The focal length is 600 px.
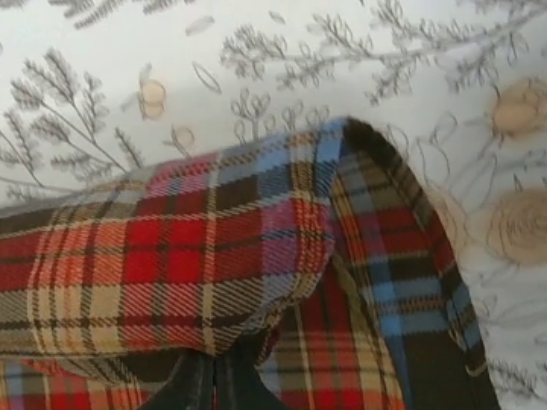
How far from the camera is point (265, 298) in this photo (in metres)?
0.137

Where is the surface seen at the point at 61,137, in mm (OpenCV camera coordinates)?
(-84, -27, 235)

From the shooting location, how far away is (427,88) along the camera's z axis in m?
0.212

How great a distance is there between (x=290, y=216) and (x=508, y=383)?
0.126 meters

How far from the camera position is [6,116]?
0.783 feet

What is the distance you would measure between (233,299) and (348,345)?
8.9 centimetres

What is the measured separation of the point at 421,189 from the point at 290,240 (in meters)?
0.087

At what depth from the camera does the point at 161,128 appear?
22.8 centimetres

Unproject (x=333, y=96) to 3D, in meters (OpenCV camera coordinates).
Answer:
(0.021, -0.037, 0.217)

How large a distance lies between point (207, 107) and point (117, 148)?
39 millimetres

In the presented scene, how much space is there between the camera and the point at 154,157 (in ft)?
0.755

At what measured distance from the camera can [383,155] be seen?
0.673 feet

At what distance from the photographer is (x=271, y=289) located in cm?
13.7

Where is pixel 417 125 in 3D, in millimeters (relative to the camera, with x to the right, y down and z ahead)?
(49, -27, 214)

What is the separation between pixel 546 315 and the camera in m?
0.213

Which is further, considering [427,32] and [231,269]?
[427,32]

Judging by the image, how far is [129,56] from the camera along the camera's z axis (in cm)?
22.8

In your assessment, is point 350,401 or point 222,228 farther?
point 350,401

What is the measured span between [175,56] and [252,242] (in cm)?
11.0

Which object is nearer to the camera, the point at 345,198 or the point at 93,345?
the point at 93,345
